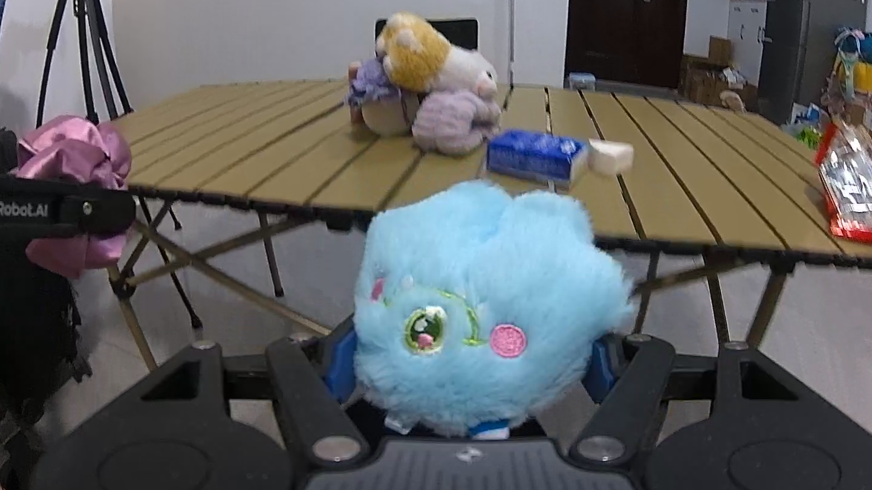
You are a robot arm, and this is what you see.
Which is closer: the blue tissue pack seen at 518,152, the fluffy blue plush toy? Format: JSON Answer: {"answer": "fluffy blue plush toy"}
How long is the blue tissue pack seen at 518,152, as best you can tell? [millimetres] Format: JSON Answer: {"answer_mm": 81}
